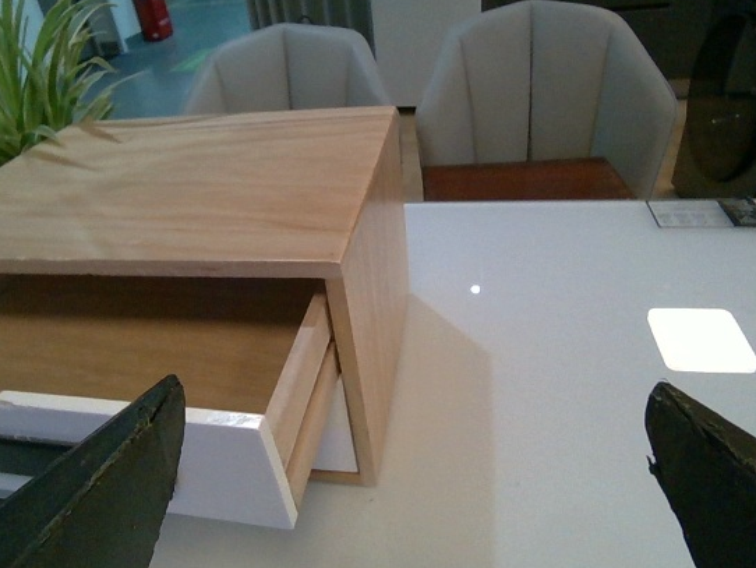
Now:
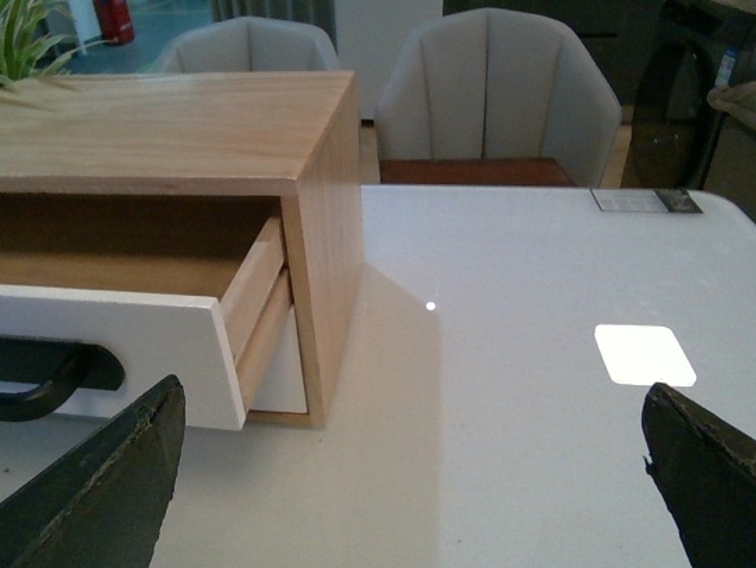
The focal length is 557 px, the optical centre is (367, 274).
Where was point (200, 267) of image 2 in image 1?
[246, 333]
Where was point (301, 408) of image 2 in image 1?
[352, 467]
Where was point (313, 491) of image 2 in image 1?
[366, 556]
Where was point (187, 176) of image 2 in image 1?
[230, 260]
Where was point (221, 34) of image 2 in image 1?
[257, 44]
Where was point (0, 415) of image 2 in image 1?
hidden
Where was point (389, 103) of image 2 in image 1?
[430, 107]
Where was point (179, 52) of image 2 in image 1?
[216, 65]
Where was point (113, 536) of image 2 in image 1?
on the gripper
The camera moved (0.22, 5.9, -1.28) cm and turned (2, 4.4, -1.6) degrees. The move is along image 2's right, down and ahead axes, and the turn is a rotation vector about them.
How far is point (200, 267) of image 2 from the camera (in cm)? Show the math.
In image 1: (246, 333)
Lens distortion: small
Without the rotation = (246, 333) rotated by (-2, -4.4, 1.6) degrees = (198, 350)
Shift in y = 350 − 267 = 83 px
Pixels from centre = 350 − 274 = 76 px
Depth = (focal length × move down − pixels from centre × move ahead) ÷ shift = (557 × 5.9 − 76 × (-1.28)) ÷ 83 = (3286.3 − (-97.28)) ÷ 83 = 3383.58 ÷ 83 = 40.8 cm
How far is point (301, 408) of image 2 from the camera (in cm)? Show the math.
In image 1: (352, 467)
Lens distortion: small
Without the rotation = (352, 467) rotated by (-2, -4.4, 1.6) degrees = (303, 489)
Shift in y = 489 − 408 = 81 px
Pixels from centre = 489 − 274 = 215 px
Depth = (focal length × move down − pixels from centre × move ahead) ÷ shift = (557 × 5.9 − 215 × (-1.28)) ÷ 81 = (3286.3 − (-275.2)) ÷ 81 = 3561.5 ÷ 81 = 44.0 cm
